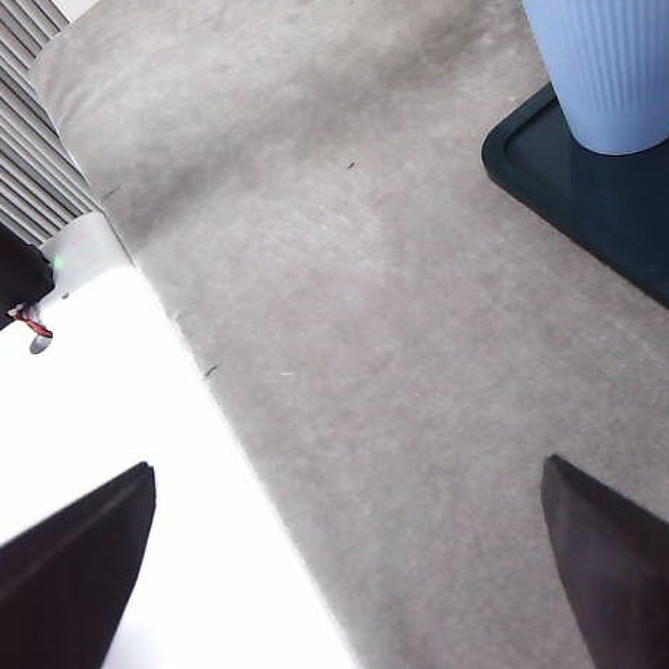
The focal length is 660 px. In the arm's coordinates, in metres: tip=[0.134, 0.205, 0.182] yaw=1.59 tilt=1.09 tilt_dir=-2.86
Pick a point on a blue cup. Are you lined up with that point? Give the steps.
Blue cup: pixel (615, 53)
Going straight down, the gripper lands at: (543, 654)
Gap right in the picture ≈ 0.083 m
Gap up in the picture ≈ 0.206 m
Picture right, in the arm's axes = (cos(yaw), sin(yaw)) = (cos(1.59), sin(1.59)) = (-0.019, 1.000)
Picture up, in the arm's axes = (-sin(yaw), cos(yaw)) = (-1.000, -0.019)
Move = gap right * picture right + gap up * picture up = 0.083 * (-0.019, 1.000) + 0.206 * (-1.000, -0.019) = (-0.208, 0.079) m
Goal = tip + move = (0.134, 0.205) + (-0.208, 0.079) = (-0.074, 0.284) m
Length of the move = sqrt((-0.208)^2 + 0.079^2) = 0.222 m
Lined up (within 0.02 m)? 0.222 >= 0.02, so no
